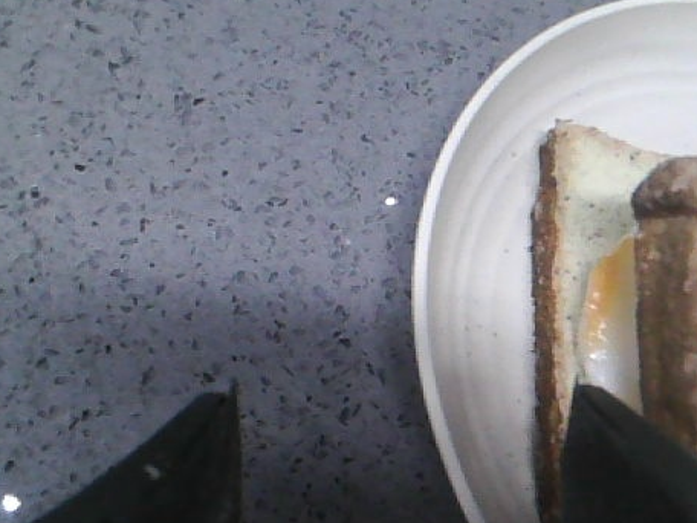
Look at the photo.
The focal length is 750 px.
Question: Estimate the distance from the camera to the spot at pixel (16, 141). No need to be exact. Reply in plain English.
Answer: Around 19 centimetres.

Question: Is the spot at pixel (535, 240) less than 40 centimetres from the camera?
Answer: Yes.

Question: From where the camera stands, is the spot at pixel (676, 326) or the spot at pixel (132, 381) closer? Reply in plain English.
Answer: The spot at pixel (676, 326), by the look of it.

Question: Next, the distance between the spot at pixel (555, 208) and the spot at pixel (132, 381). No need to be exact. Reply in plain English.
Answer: Looks like 11 centimetres.

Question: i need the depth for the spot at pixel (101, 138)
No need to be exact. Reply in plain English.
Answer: Maybe 19 centimetres.

